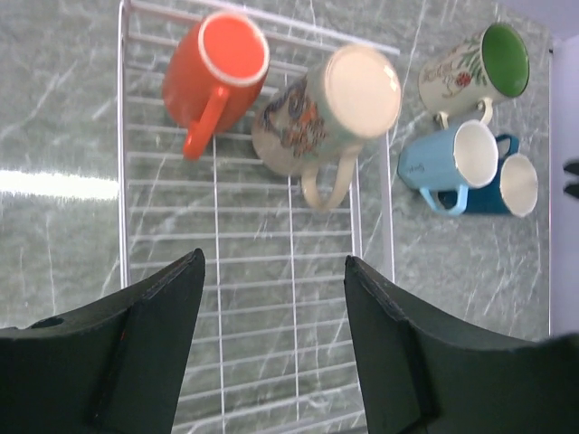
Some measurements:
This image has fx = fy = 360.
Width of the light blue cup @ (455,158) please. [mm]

Around 116 millimetres

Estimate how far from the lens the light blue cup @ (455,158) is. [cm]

Around 41.9 centimetres

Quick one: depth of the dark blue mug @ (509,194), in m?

Around 0.473 metres

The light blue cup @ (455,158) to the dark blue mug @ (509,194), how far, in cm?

Around 12.0 centimetres

